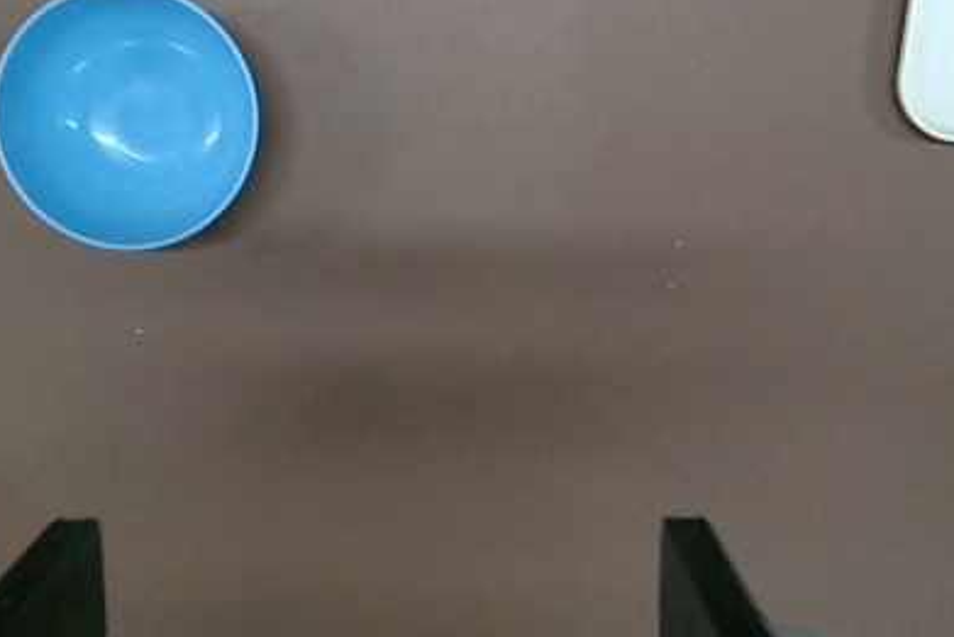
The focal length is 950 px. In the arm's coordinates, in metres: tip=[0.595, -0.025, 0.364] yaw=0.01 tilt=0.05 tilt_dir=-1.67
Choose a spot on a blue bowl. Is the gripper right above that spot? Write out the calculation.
Blue bowl: pixel (125, 96)
Where the gripper would land: (430, 201)
Offset right in the picture ≈ -0.162 m
Offset up in the picture ≈ 0.062 m
Picture right, in the arm's axes = (cos(yaw), sin(yaw)) = (cos(0.01), sin(0.01)) = (1.000, 0.010)
Picture up, in the arm's axes = (-sin(yaw), cos(yaw)) = (-0.010, 1.000)
Move = offset right · picture right + offset up · picture up = -0.162 · (1.000, 0.010) + 0.062 · (-0.010, 1.000) = (-0.163, 0.060) m
Target = tip + move = (0.595, -0.025) + (-0.163, 0.060) = (0.432, 0.035) m
Distance to move = √((-0.163)² + 0.060²) = 0.174 m
Lined up (within 0.02 m)? 0.174 ≥ 0.02, so no
